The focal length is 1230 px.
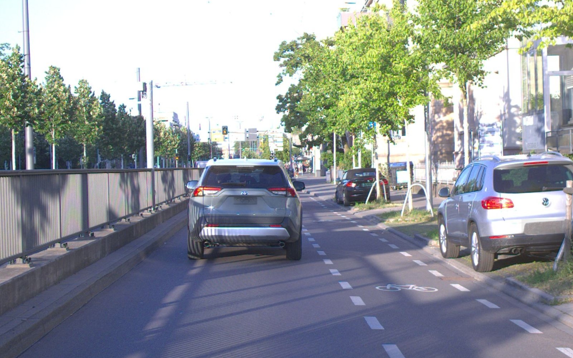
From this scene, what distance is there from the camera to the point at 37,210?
13.2 meters

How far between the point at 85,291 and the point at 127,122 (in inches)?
2593

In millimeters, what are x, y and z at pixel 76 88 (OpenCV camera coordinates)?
(-10032, -4300, 58483)

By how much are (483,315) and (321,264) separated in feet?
21.7

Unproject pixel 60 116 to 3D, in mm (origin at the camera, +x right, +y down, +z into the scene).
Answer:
(-10861, -3009, 58916)

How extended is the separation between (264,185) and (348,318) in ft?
21.6

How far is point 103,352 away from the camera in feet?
33.3

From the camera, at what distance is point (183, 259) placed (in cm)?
1977

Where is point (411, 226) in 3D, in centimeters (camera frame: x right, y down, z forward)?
(306, 116, 3005)

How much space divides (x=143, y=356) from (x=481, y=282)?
26.7ft

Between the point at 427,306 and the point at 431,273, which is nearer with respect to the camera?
the point at 427,306

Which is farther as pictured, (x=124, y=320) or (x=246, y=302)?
(x=246, y=302)

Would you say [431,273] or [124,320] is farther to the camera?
[431,273]

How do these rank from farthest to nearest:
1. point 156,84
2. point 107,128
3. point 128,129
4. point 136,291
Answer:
point 128,129
point 107,128
point 156,84
point 136,291

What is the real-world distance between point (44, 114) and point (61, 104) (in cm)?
1067

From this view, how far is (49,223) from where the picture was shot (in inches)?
549

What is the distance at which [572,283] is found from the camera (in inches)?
582

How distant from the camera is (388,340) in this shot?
1087 centimetres

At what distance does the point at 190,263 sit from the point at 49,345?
30.1 feet

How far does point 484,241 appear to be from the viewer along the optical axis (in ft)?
58.7

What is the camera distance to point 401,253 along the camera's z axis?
21929 mm

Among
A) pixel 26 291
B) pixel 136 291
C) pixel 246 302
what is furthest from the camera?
pixel 136 291

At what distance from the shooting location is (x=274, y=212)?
1872cm
